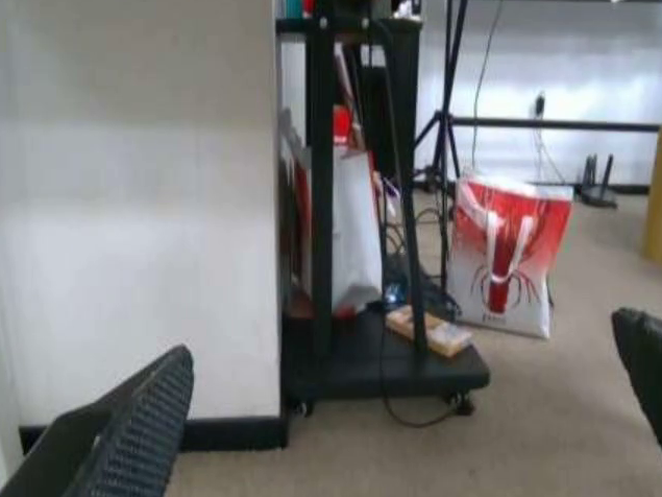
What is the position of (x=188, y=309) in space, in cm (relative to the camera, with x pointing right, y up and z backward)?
(-23.5, -7.8, -85.3)

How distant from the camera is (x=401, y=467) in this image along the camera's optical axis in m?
0.88

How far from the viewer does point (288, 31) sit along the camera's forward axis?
935 mm

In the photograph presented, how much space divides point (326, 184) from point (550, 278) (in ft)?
3.72

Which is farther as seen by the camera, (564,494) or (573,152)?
(573,152)

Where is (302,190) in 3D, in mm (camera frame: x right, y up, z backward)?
(-58, 90, -1111)

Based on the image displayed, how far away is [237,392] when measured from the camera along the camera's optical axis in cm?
89.2

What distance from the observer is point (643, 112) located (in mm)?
2994

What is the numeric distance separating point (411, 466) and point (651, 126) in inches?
107.20

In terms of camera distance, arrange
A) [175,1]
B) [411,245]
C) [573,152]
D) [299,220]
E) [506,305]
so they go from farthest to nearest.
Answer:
[573,152] → [506,305] → [299,220] → [411,245] → [175,1]

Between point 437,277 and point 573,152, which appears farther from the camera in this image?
point 573,152

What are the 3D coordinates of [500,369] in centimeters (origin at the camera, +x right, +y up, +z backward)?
(40.5, -21.6, -118.2)

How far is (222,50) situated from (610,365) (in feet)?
3.45

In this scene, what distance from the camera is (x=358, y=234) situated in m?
1.09

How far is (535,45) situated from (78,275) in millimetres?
2715

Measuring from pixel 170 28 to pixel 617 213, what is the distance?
261.6cm

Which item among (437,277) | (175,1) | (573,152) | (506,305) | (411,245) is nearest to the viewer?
(175,1)

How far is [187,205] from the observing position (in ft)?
2.69

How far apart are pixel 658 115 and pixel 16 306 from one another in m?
3.36

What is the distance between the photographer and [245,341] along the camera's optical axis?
873 mm

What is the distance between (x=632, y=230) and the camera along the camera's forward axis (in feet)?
7.83

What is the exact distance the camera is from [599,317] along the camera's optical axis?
1474mm
